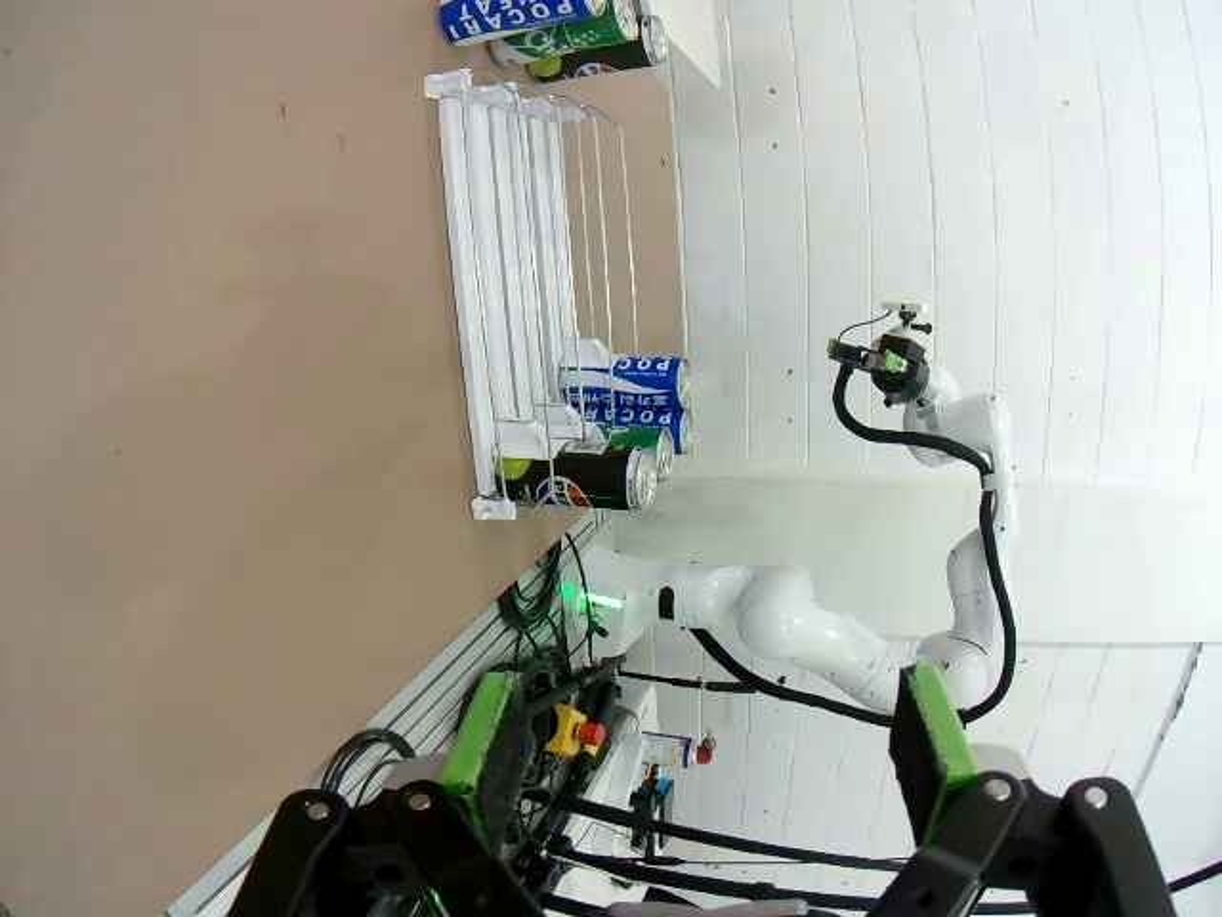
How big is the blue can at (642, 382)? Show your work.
Real size ≈ 13.4 cm
Edges: (562, 382), (688, 382)
Size in the image = 688 − 562 = 126 px
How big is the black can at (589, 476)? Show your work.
Real size ≈ 13.5 cm
Edges: (499, 476), (655, 476)
Size in the image = 655 − 499 = 156 px
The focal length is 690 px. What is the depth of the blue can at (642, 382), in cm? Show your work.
Distance = focal length × real size / size in the image = 690 × 13.4 / 126 = 73.4 cm
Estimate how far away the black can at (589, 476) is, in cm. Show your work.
Distance = focal length × real size / size in the image = 690 × 13.5 / 156 = 59.7 cm
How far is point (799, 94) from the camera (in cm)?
179.2
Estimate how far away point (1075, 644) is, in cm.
190.4
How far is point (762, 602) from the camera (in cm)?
101.8
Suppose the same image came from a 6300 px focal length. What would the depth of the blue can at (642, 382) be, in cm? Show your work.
Distance = focal length × real size / size in the image = 6300 × 13.4 / 126 = 670.0 cm
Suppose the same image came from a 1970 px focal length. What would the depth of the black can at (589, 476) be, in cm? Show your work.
Distance = focal length × real size / size in the image = 1970 × 13.5 / 156 = 170.5 cm
